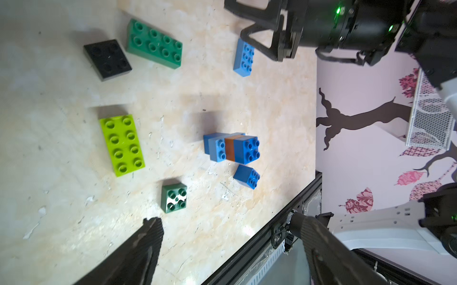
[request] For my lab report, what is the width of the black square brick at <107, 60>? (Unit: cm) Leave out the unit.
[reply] 3.3
